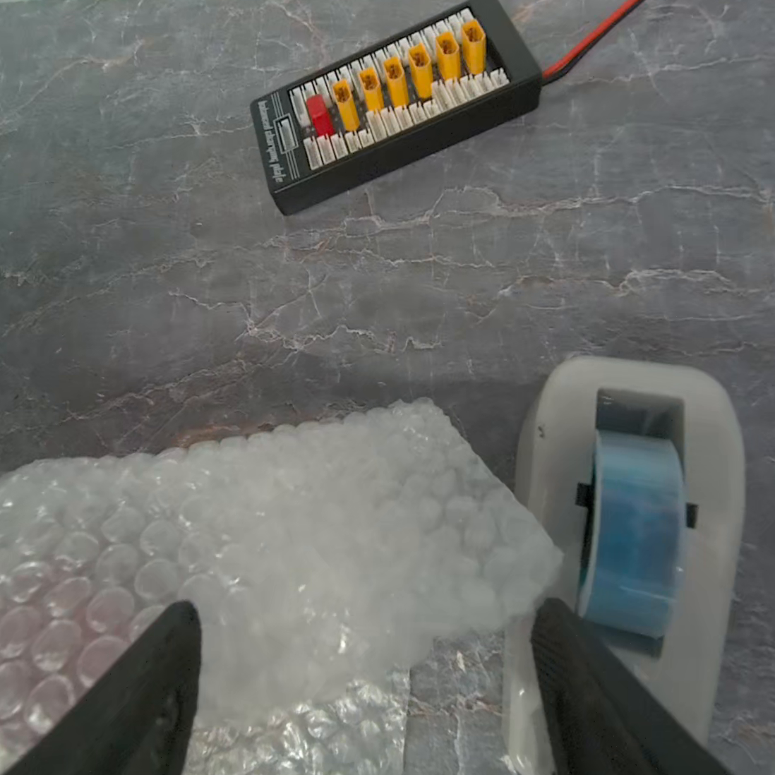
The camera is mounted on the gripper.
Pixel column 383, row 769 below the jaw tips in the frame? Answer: yes
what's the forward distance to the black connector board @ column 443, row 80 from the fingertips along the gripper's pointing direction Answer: 22.0 cm
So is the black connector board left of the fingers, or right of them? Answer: right
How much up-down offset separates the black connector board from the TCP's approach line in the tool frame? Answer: 10.3 cm up
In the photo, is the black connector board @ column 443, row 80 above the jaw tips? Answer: yes
